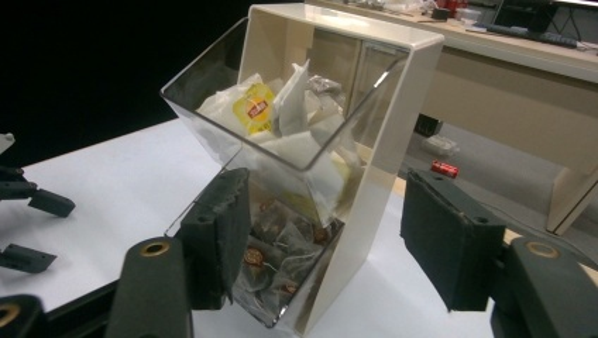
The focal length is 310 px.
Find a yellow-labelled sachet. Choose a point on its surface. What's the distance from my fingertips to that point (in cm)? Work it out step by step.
Where the fingertips would meet: at (322, 186), depth ~ 11.2 cm
Yellow-labelled sachet: at (251, 107), depth ~ 20.1 cm
Forward = object depth - fingertip depth = 20.1 - 11.2 = 8.9 cm
Right of the fingertips ~ -3.9 cm
Down from the fingertips ~ -4.6 cm
Straight-line distance = sqrt(forward**2 + right**2 + down**2) = sqrt(8.9**2 + (-3.9)**2 + (-4.6)**2) = 10.8 cm
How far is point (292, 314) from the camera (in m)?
0.256
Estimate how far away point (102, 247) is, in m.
0.337
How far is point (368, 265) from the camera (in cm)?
35.3
